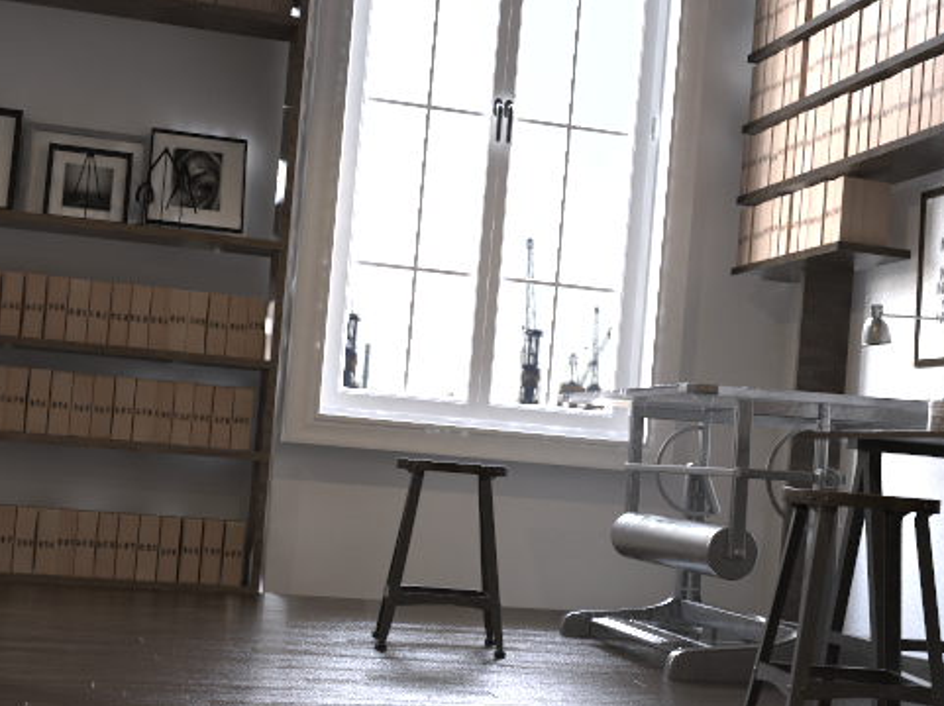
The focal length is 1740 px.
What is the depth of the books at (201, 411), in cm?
622.8
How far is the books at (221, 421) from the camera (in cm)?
624.8
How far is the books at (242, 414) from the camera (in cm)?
626.4
